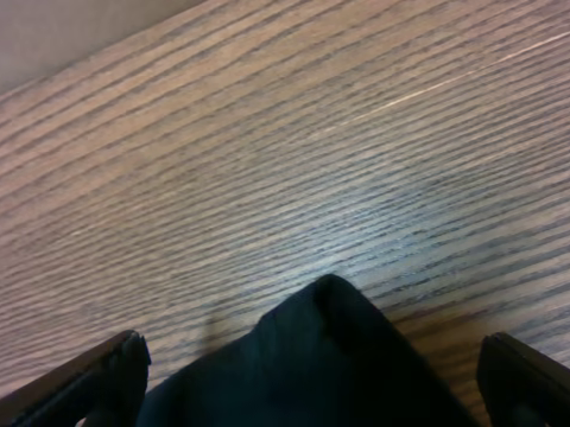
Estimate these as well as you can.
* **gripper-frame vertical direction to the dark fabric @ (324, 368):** down
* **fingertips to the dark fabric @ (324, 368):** 1.0 in
